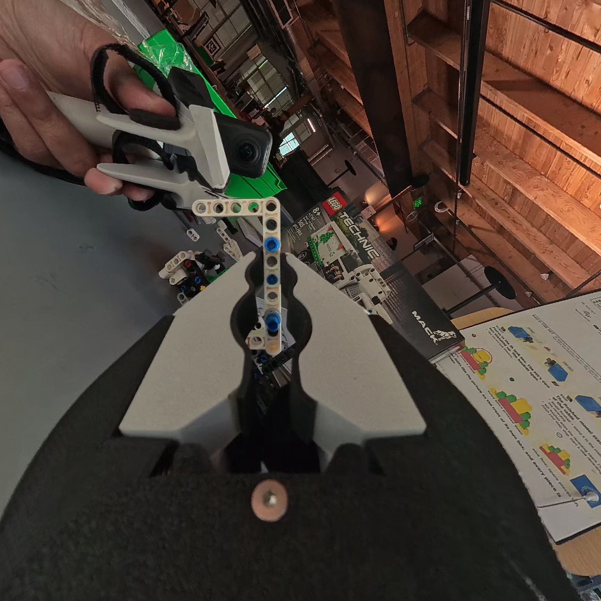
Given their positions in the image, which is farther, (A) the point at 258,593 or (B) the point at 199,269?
(B) the point at 199,269

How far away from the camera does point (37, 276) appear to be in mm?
150

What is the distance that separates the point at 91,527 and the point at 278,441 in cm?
9.1

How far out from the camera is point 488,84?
361.9cm

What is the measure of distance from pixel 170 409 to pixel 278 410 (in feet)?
0.24

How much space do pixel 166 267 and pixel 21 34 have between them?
0.16 m

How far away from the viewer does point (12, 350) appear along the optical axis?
12.1 centimetres

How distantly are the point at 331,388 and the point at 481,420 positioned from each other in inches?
1.24

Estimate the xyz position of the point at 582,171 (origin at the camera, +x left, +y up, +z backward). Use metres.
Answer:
(-3.154, 1.484, -3.751)

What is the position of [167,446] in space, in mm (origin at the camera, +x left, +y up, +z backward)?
(27, -29, -61)

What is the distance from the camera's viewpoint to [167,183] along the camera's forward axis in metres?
0.16

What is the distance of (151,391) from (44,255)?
150 mm

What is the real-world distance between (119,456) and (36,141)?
0.21m

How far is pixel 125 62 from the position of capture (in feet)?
0.54

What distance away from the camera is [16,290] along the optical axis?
13.6cm

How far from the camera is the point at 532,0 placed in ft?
9.49

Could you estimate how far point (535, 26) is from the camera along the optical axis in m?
3.04

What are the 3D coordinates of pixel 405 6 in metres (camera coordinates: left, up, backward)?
(-1.335, 3.865, -4.004)

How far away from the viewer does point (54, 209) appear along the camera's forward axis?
7.30 inches
